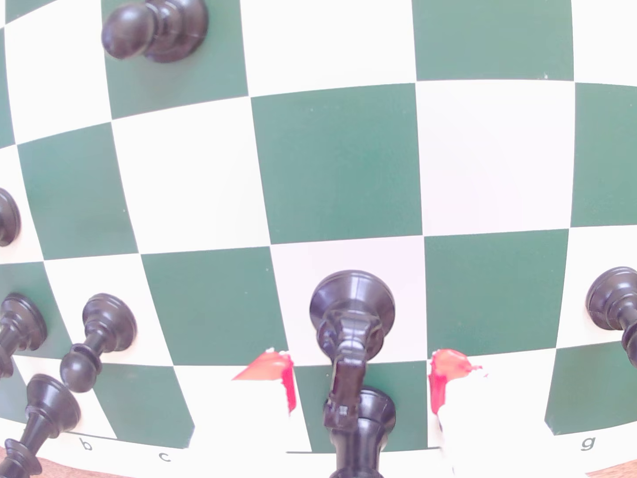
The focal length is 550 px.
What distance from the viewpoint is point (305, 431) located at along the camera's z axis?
0.160m

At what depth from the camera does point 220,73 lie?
11.6 centimetres

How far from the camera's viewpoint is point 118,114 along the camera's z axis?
122 mm

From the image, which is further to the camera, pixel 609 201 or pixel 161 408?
pixel 161 408

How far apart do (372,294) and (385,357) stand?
2.4 centimetres

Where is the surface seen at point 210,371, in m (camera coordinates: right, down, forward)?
(-0.032, 0.039, 0.153)

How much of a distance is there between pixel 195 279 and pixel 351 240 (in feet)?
0.140

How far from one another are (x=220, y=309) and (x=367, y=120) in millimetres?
63

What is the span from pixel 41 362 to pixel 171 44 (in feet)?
0.399

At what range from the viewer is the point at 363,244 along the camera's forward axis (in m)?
0.131

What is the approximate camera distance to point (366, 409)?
0.142 m

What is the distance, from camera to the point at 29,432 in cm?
14.6

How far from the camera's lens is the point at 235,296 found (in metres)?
0.140

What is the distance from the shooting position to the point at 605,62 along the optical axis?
10.5 cm

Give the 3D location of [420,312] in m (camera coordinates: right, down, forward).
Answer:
(0.026, 0.019, 0.137)

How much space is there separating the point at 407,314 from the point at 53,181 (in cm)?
10.4

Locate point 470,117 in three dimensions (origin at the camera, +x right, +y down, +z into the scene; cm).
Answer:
(3.3, -2.7, 11.5)

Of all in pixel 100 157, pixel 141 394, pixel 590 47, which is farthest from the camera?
pixel 141 394

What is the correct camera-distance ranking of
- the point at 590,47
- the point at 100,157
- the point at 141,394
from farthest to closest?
the point at 141,394, the point at 100,157, the point at 590,47

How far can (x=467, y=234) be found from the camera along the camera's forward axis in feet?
0.417

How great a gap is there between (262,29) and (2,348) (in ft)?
0.382

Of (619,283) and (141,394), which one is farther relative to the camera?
(141,394)

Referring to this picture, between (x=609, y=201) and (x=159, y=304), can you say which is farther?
(x=159, y=304)
